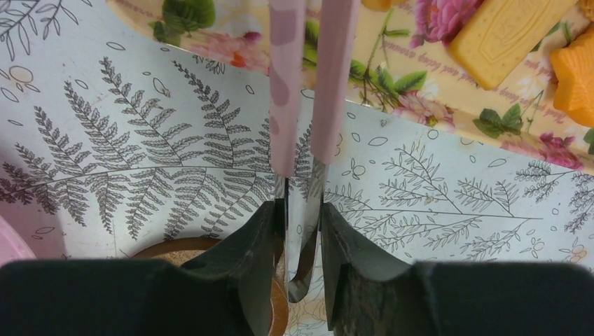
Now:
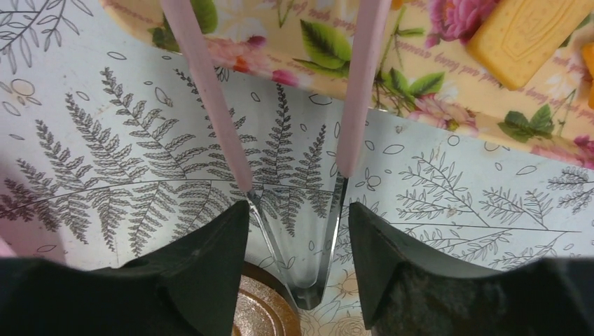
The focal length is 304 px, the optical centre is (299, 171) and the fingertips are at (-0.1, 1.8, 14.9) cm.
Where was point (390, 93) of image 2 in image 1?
[376, 90]
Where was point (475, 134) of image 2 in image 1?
[452, 130]
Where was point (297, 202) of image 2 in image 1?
[287, 188]
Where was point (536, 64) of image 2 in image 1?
[509, 66]
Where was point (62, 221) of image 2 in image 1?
[61, 204]
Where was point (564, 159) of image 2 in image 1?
[529, 154]
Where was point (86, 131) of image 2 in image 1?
[85, 119]
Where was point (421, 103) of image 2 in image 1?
[404, 100]
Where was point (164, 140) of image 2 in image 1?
[161, 128]
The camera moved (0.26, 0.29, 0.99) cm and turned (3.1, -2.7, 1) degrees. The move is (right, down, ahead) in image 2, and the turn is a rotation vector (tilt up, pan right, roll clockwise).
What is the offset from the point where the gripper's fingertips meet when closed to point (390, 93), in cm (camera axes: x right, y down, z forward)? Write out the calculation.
Match in image 1: (376, 90)
Lens distortion: small
Corrected for the turn = (376, 90) rotated by (-3.1, 2.7, -1) degrees = (389, 105)
Parallax in y = 105 − 93 = 12 px
Pixels from centre = 105 − 171 = -66 px
Depth = (focal length × move down − pixels from centre × move ahead) ÷ parallax = (304 × 0.29 − (-66) × 0.99) ÷ 12 = (88.16 − (-65.34)) ÷ 12 = 153.5 ÷ 12 = 12.8 cm
Right of the camera = (x − centre x) × depth ÷ focal length = (390 − 299) × 12.8 ÷ 304 = 3.8 cm
Down from the camera = (y − centre y) × depth ÷ focal length = (93 − 171) × 12.8 ÷ 304 = -3.3 cm
Offset = (right, down, depth) − fingertips = (3.8, -3.3, 12.8) − (-0.1, 1.8, 14.9) = (3.9, -5.1, -2.1) cm
Would the fingertips close on that exact spot? no
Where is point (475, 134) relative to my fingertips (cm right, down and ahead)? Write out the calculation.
Match in image 1: (452, 130)
Lens distortion: small
Corrected for the turn = (452, 130) rotated by (-3.1, 2.7, -1) degrees = (469, 143)
Parallax in y = 143 − 134 = 9 px, too small to triangulate
Depth ≈ 13.5 cm
Right of the camera = (x − centre x) × depth ÷ focal length = (475 − 299) × 13.5 ÷ 304 = 7.8 cm
Down from the camera = (y − centre y) × depth ÷ focal length = (134 − 171) × 13.5 ÷ 304 = -1.6 cm
Offset = (right, down, depth) − fingertips = (7.8, -1.6, 13.5) − (-0.1, 1.8, 14.9) = (7.9, -3.4, -1.4) cm
Would the fingertips close on that exact spot? no
